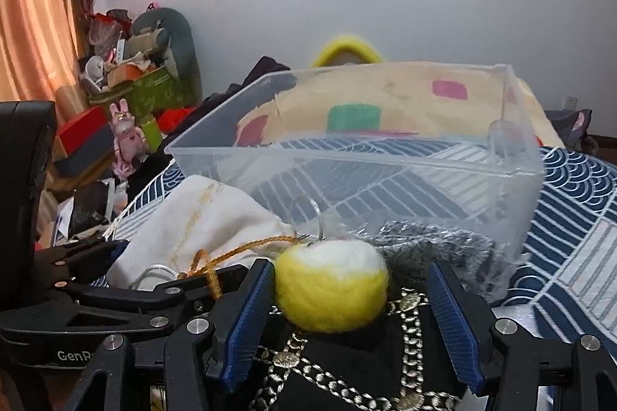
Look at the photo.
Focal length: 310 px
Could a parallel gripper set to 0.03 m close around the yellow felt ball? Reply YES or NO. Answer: NO
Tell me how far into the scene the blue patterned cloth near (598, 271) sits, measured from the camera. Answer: 0.139 m
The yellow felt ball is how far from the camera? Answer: 0.103 m
